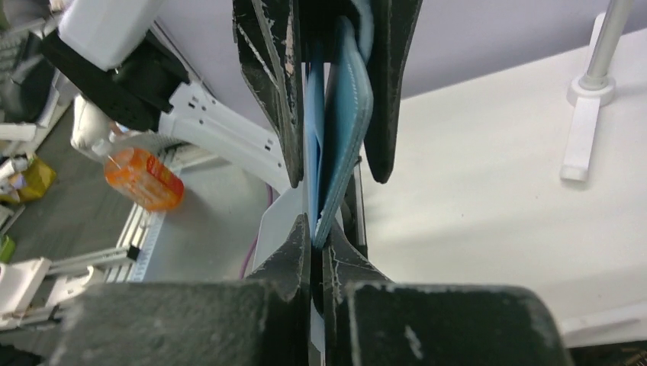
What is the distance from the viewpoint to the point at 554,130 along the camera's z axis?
0.515 metres

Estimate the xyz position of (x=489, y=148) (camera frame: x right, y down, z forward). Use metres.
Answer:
(0.276, -0.059, 0.541)

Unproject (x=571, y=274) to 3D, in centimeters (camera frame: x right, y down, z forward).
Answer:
(30.3, 11.0, 39.7)

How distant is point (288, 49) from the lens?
11.5 cm

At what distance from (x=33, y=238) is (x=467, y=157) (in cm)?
320.0

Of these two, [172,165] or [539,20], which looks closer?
[539,20]

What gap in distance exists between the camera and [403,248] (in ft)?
1.638

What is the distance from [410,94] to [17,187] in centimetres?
340.8

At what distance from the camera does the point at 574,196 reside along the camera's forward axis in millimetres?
447

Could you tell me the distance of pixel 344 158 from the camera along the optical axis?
0.276 ft

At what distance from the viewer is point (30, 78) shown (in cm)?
43.4

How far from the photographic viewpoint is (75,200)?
8.584 ft

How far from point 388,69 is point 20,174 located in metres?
3.659

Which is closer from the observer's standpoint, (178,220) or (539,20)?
(539,20)

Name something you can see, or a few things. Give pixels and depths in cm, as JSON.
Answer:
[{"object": "card holder", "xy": [343, 115], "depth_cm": 9.0}]

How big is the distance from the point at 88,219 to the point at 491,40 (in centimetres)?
273.4

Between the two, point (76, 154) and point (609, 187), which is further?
point (76, 154)

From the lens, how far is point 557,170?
1.563 ft
